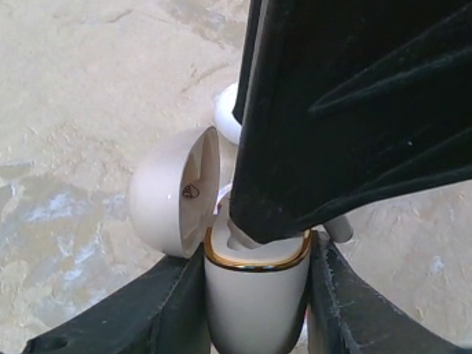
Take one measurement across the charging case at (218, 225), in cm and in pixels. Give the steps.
True span ~ 5.0 cm
Endpoints: (164, 144), (296, 339)
Apparent span = sqrt((296 - 164)**2 + (339 - 144)**2) = 235 px
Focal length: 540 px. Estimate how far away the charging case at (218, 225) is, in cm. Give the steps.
Depth = focal length * true span / apparent span = 540 * 5.0 / 235 = 11.5 cm
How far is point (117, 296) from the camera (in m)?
0.098
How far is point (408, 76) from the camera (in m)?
0.084
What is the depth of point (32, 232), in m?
0.248
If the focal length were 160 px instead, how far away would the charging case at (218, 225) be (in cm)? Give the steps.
Depth = focal length * true span / apparent span = 160 * 5.0 / 235 = 3.4 cm
